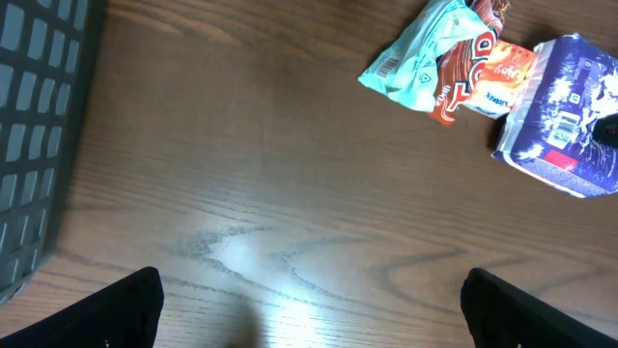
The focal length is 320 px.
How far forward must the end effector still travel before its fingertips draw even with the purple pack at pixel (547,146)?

Roughly 215mm

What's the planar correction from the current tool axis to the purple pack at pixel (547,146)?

232mm to the right and 37mm down

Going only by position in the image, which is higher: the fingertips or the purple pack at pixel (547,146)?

The purple pack at pixel (547,146)

